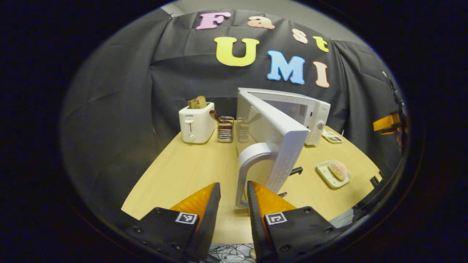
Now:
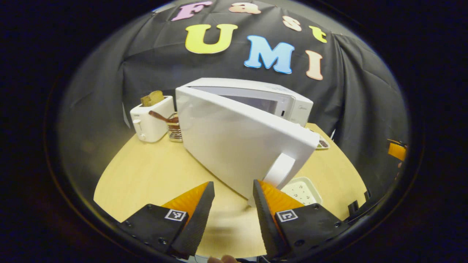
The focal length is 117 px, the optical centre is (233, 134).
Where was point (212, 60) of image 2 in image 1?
[241, 72]
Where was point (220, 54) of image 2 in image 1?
[247, 67]
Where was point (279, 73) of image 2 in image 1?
[295, 84]
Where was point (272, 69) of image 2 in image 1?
[289, 81]
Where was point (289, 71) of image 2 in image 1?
[302, 82]
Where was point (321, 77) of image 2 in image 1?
[327, 85]
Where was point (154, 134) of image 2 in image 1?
[204, 135]
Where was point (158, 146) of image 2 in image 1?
[206, 147]
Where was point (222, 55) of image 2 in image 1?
[248, 68]
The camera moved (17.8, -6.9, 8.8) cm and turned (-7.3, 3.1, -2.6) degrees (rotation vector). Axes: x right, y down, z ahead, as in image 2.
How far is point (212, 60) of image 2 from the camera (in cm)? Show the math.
Same point in image 1: (241, 72)
Lens distortion: too large to triangulate
Estimated depth ≈ 60.2 cm
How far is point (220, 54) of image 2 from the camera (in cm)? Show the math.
Same point in image 1: (247, 67)
Lens distortion: too large to triangulate
Estimated depth ≈ 58.5 cm
